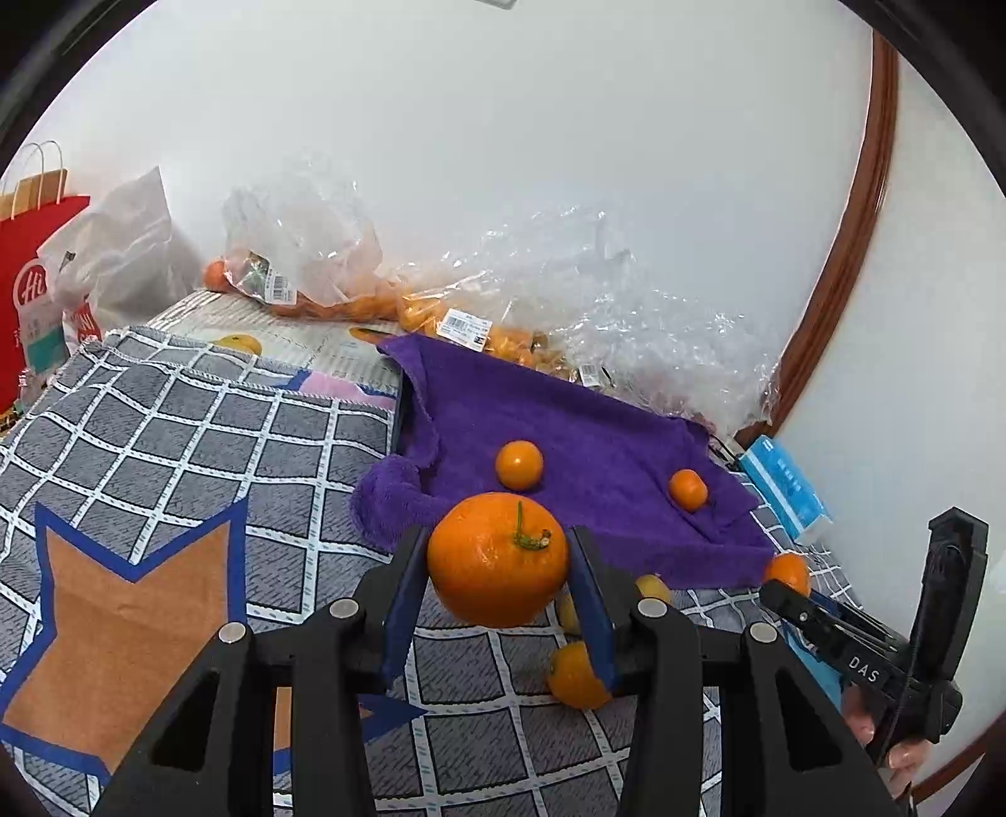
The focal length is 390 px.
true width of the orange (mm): 41
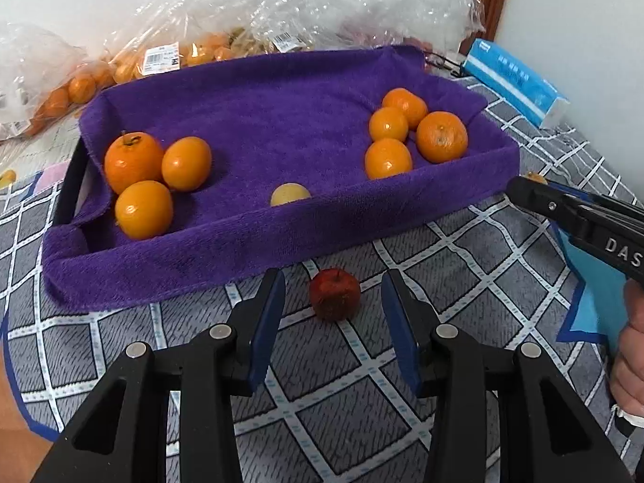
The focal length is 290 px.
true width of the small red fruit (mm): 23
